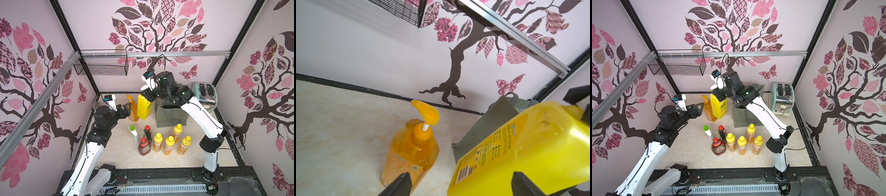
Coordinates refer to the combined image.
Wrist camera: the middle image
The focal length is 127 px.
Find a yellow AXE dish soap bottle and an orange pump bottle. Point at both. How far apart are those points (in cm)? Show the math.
Yellow AXE dish soap bottle: at (533, 153), depth ≈ 12.4 cm
Orange pump bottle: at (411, 153), depth ≈ 22.7 cm
Difference in the image plane ≈ 16.3 cm
Depth difference = 22.7 - 12.4 = 10.3 cm
Straight-line distance = √(difference in the image plane² + depth difference²) = √(16.3² + 10.3²) = 19.3 cm
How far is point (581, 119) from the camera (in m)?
0.116
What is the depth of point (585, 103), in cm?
12.5
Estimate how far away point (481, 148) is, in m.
0.200
